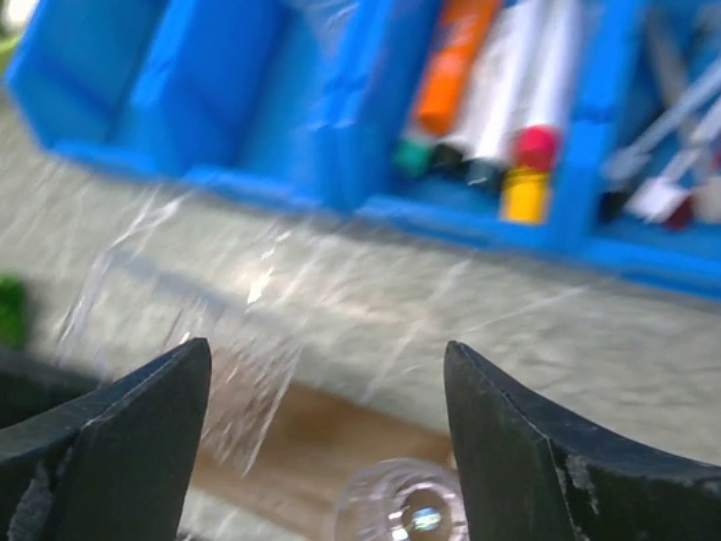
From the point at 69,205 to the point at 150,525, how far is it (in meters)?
0.52

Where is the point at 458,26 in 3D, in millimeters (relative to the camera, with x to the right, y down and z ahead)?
(77, -191, 433)

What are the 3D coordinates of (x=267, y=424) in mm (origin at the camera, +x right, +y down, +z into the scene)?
(-69, 115, 398)

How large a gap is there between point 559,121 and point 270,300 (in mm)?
260

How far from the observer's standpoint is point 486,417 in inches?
4.18

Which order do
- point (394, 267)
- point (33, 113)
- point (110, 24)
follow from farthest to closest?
1. point (110, 24)
2. point (33, 113)
3. point (394, 267)

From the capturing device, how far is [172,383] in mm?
119

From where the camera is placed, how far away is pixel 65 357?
0.49 m

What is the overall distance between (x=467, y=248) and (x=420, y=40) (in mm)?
170

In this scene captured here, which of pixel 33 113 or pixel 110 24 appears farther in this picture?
pixel 110 24

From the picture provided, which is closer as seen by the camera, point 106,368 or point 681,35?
point 681,35

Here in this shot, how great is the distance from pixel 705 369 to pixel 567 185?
0.17 metres

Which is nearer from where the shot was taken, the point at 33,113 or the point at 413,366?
the point at 413,366

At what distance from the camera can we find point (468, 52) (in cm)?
42.3

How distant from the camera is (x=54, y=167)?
1.838 ft

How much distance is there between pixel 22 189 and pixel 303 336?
0.37 m

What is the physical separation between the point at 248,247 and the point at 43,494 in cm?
41.4

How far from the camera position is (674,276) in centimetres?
33.7

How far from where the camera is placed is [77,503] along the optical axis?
0.08 m

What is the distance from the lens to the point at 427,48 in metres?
0.45

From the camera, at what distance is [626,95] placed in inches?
16.43

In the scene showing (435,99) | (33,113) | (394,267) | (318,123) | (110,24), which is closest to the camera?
(318,123)

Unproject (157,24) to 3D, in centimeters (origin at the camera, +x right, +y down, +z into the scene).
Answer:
(-21.5, -26.0, 57.0)
